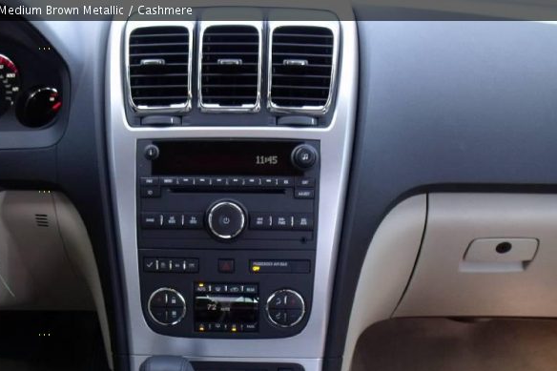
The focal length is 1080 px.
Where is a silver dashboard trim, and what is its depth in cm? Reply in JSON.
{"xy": [326, 203], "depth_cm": 112.6}
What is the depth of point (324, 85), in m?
1.11
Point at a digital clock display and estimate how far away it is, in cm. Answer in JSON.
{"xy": [224, 158], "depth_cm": 112.3}
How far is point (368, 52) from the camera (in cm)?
112.6
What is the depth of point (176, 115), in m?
1.12
